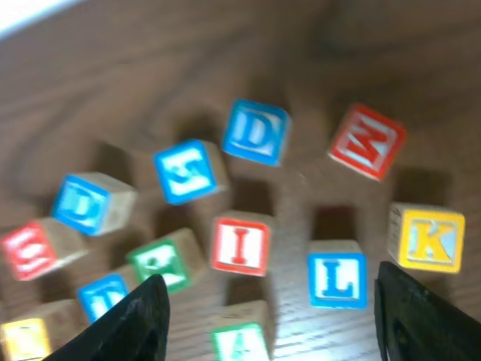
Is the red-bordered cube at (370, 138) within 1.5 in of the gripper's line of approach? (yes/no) No
